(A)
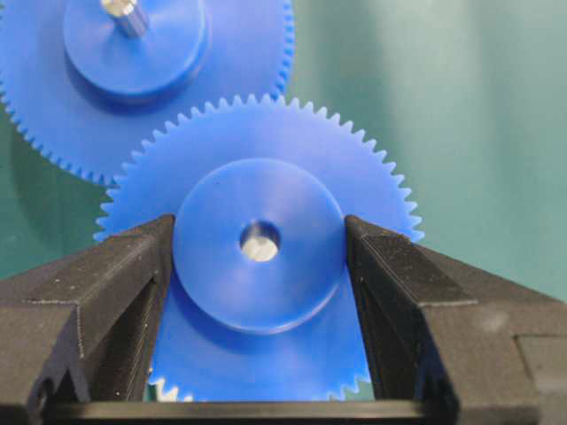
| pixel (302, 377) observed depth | 16 centimeters |
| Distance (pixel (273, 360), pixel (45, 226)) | 13 centimeters |
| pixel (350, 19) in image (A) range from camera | 23 centimeters |
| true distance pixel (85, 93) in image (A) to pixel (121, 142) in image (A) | 2 centimeters |
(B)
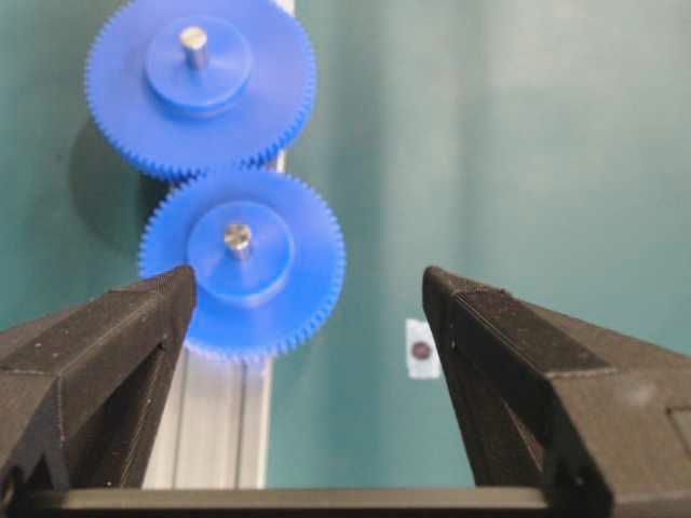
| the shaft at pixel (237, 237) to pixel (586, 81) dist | 26 centimeters |
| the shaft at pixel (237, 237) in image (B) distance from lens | 31 centimeters |
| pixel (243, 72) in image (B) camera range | 35 centimeters |
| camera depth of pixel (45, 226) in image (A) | 24 centimeters |
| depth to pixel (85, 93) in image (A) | 19 centimeters |
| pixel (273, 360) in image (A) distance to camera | 17 centimeters |
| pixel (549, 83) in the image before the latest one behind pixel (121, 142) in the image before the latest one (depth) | 3 centimeters |
